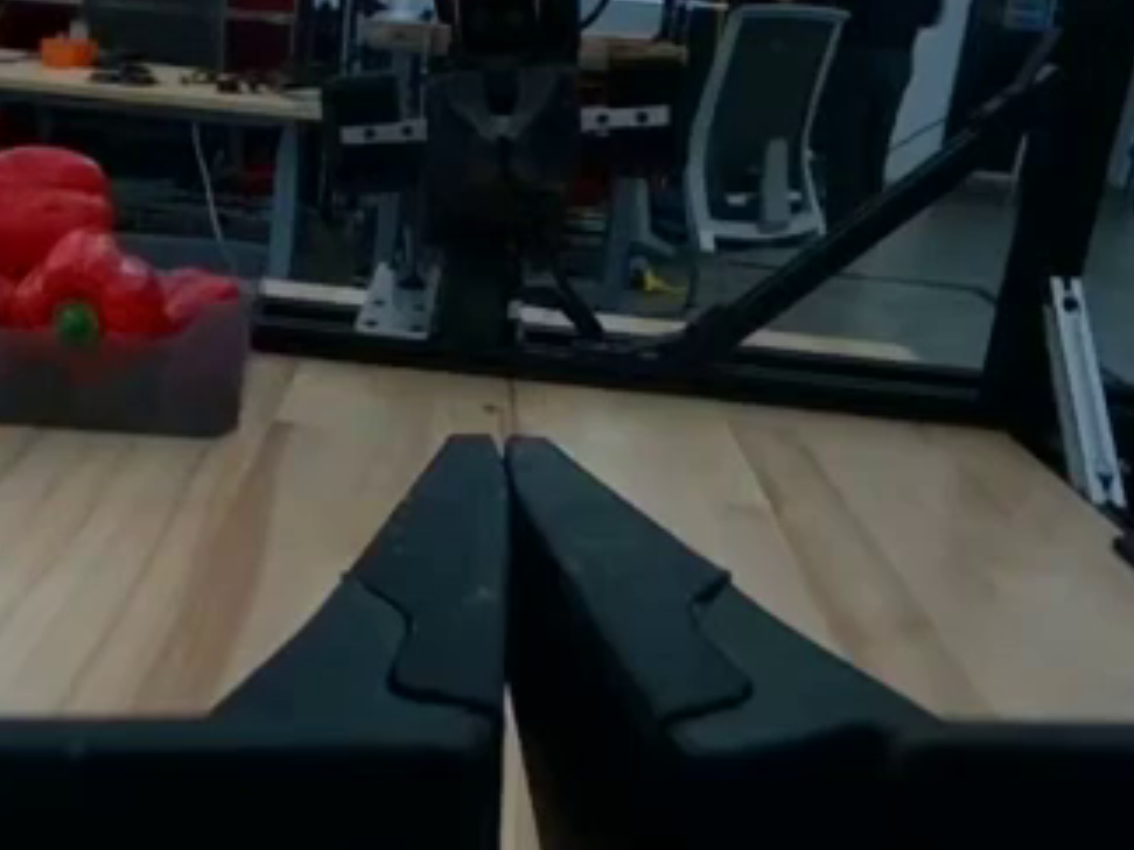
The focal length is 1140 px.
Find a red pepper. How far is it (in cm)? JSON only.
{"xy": [92, 295], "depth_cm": 60.7}
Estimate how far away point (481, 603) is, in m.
0.072
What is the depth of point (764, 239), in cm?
318.0
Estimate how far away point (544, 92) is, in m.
0.559
